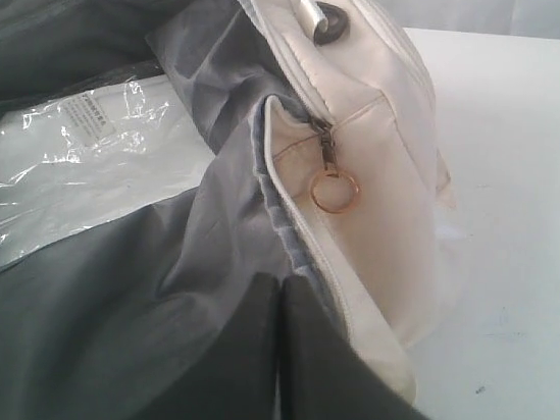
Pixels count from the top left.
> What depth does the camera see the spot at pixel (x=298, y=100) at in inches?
11.2
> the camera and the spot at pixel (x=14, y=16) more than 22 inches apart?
no
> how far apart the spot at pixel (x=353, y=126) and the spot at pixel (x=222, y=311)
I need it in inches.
5.4
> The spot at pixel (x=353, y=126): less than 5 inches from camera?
no
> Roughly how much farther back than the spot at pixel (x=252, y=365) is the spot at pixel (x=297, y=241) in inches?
5.0
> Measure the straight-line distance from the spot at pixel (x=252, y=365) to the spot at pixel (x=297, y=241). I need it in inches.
5.1
